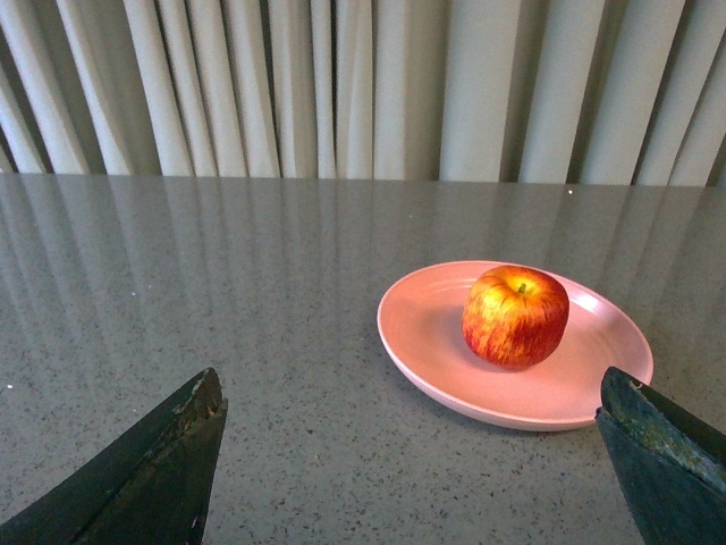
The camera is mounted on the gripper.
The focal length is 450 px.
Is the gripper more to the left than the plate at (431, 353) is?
yes

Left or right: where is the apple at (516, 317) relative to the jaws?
right

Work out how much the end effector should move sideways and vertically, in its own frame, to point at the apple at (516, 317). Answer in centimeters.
9.1 right / 9.8 down

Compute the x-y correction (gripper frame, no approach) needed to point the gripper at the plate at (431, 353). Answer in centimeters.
4.3 right / 15.1 down

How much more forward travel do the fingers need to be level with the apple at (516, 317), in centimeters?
16.3

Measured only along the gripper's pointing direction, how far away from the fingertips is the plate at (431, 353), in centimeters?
19.1

